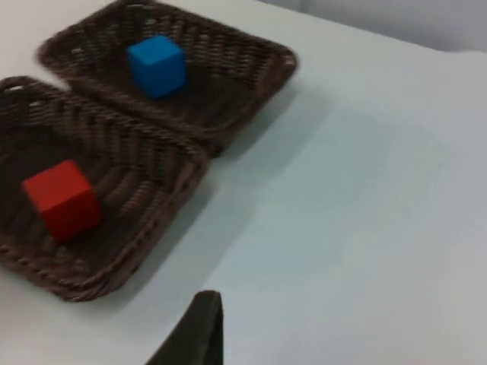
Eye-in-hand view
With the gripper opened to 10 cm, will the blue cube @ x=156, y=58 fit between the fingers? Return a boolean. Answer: true
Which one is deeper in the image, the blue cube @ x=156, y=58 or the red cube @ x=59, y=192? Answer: the blue cube
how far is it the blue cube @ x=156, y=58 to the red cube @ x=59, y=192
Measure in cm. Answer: 21.7 cm
